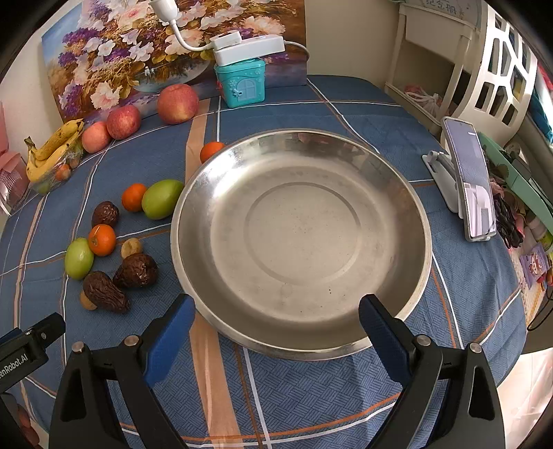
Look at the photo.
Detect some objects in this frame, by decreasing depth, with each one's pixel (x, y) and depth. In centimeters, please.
teal plastic box: [242, 83]; 28.4 cm
red apple: [122, 122]; 27.5 cm
red apple: [177, 103]; 26.8 cm
small orange: [210, 149]; 21.4 cm
small orange: [131, 198]; 19.7 cm
round metal tray: [278, 240]; 19.5 cm
wrinkled brown fruit: [106, 212]; 19.1 cm
green fruit: [159, 201]; 18.9 cm
small tan nut: [133, 245]; 17.5 cm
small orange: [102, 239]; 17.3 cm
wrinkled brown fruit: [139, 269]; 15.6 cm
wrinkled brown fruit: [98, 287]; 14.3 cm

